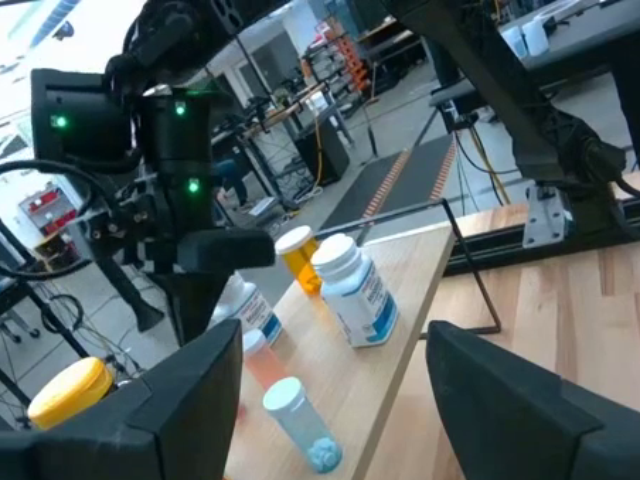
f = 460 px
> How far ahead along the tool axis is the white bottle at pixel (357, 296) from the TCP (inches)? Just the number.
8.9
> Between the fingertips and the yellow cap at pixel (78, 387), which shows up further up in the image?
The fingertips
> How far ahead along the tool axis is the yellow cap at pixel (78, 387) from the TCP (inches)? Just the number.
4.5
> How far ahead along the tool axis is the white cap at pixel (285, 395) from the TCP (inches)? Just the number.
5.2
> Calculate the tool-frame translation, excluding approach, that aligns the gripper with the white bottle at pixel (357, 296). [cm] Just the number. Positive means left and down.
[-3.7, 9.2]
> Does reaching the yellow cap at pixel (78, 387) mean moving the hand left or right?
left
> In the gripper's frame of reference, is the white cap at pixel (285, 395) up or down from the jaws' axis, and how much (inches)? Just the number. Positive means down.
4.5
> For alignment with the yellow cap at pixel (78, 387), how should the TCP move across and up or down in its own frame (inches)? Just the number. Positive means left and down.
[5.1, 3.8]
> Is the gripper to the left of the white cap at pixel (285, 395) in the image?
Nope
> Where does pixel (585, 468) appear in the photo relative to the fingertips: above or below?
Below
